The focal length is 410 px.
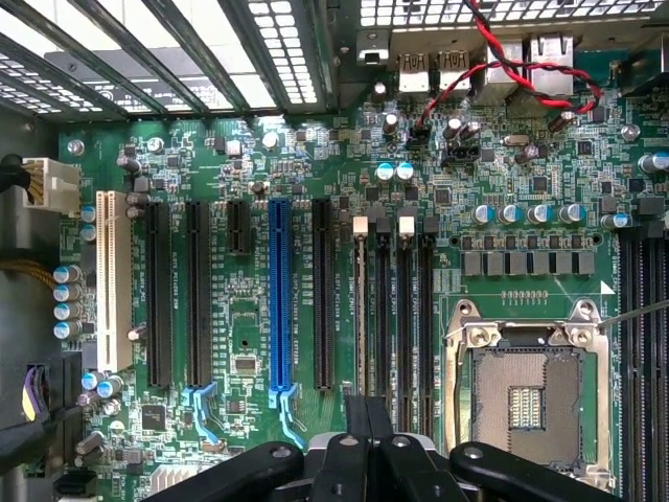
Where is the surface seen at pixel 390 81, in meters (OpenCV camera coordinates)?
(0.027, -0.084, 0.198)

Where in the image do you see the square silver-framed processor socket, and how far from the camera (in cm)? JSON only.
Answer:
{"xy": [523, 382], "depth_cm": 19.4}

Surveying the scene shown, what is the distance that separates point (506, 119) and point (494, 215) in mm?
47

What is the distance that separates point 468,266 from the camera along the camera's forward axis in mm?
192

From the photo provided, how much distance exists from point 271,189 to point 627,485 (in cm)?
22.1

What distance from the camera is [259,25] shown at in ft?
0.410

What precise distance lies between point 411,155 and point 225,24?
104 mm

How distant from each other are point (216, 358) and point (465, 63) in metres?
0.181

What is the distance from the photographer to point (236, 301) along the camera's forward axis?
204 mm

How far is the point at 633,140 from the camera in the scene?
19.2 centimetres

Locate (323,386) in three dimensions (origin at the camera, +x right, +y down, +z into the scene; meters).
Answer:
(-0.005, 0.062, 0.194)

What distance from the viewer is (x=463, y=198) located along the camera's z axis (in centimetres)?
19.8

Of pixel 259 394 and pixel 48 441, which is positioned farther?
pixel 259 394

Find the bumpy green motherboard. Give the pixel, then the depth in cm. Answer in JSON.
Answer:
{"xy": [251, 167], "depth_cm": 20.4}

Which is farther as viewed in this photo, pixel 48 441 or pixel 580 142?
pixel 580 142

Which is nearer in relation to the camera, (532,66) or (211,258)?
(532,66)

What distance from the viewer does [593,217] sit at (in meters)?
0.194

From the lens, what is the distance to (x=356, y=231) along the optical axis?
0.182 m

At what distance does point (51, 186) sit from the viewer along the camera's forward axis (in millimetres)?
188
